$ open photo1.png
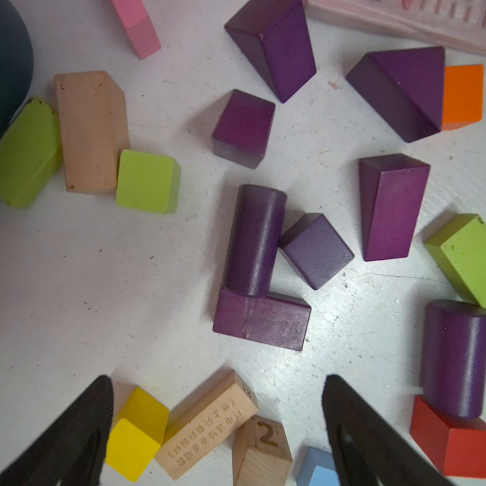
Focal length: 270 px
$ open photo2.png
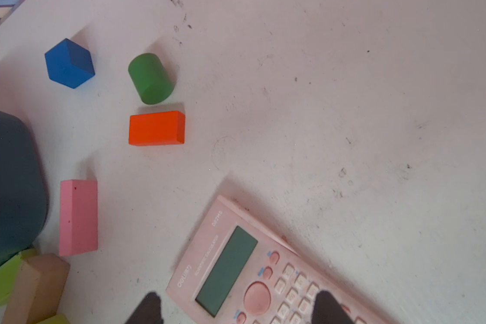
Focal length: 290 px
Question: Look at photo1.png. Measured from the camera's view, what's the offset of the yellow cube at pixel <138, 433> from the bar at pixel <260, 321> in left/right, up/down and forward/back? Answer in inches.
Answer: 2.9 inches to the left, 2.3 inches down, 0.4 inches back

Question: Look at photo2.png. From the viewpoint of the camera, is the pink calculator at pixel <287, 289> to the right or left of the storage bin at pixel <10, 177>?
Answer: Right

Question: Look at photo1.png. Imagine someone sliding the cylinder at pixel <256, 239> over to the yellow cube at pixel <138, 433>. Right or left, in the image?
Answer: Left

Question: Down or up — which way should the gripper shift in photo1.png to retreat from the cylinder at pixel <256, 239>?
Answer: Down

